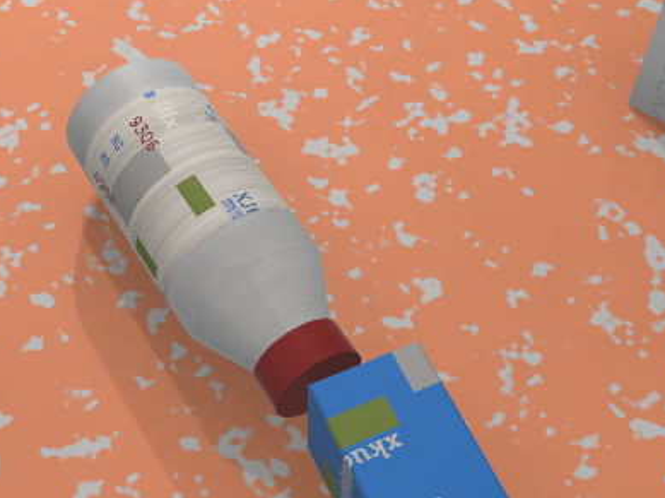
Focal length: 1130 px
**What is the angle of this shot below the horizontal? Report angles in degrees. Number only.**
57

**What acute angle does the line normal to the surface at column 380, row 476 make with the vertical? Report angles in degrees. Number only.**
0

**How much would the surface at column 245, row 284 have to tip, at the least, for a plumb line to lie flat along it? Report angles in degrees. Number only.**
59

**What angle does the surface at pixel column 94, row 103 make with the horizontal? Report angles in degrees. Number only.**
34

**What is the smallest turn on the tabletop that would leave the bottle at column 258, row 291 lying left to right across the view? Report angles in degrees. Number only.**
57

